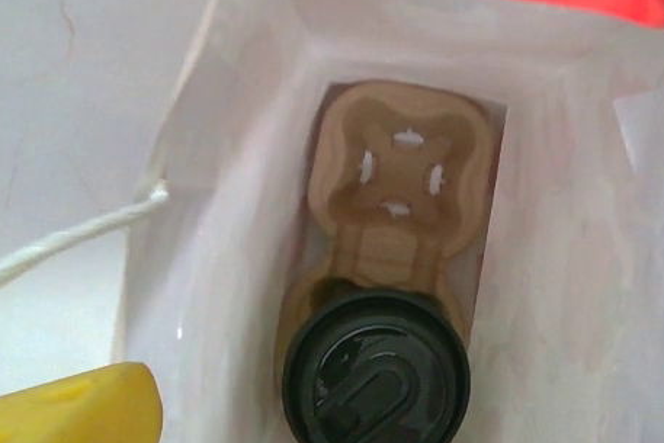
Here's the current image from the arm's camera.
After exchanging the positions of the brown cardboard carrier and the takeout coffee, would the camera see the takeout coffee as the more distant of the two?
yes
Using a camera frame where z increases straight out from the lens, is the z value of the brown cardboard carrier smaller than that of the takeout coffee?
no
